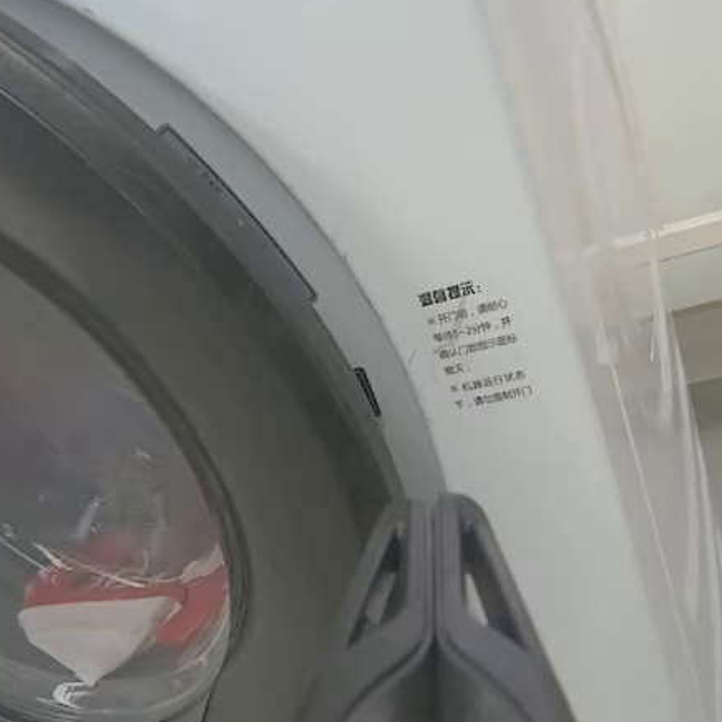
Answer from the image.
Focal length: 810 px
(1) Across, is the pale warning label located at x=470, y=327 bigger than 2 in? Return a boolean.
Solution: False
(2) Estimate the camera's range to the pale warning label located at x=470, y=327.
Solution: 10.5 in.
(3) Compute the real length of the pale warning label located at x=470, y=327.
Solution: 1.7 in.
